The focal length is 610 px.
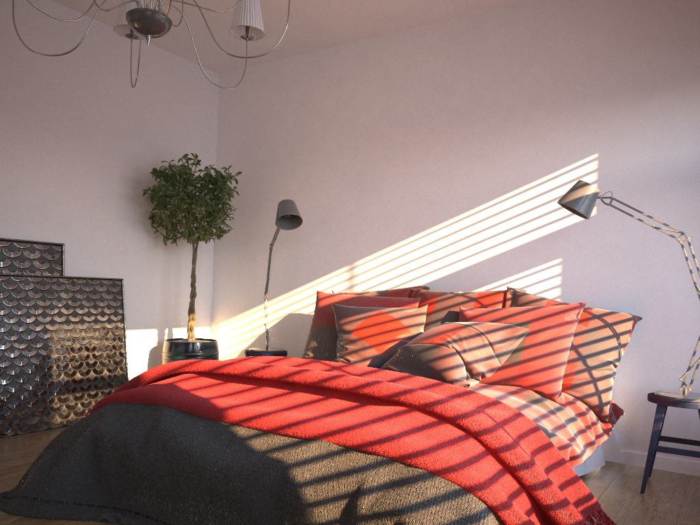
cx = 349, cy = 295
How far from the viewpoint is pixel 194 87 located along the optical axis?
17.3 ft

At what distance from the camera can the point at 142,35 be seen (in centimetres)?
233

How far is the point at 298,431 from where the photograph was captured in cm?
214

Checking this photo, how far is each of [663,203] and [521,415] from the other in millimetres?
1937

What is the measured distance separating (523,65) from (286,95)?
201cm

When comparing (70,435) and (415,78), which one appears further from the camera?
(415,78)

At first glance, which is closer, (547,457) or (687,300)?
(547,457)

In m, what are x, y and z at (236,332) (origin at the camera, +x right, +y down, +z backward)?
(-1.00, 0.32, -5.34)

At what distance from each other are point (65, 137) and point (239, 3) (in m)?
2.38

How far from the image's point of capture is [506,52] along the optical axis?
404 centimetres

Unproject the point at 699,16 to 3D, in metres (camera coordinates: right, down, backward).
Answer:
(1.98, -1.58, -3.43)

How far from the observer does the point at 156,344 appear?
501 cm

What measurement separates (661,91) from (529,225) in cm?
106

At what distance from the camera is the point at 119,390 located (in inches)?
118

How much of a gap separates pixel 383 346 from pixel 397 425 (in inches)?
58.6

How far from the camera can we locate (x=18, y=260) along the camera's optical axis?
395 centimetres

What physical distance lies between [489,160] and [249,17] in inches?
78.3

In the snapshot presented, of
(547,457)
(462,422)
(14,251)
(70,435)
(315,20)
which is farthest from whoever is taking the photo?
(315,20)

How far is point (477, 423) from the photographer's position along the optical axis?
202cm

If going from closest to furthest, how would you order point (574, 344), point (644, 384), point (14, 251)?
point (574, 344)
point (644, 384)
point (14, 251)

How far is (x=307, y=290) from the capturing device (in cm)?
492

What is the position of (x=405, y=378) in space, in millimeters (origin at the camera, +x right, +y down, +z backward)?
(233, 349, -2558)

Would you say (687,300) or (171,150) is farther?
(171,150)
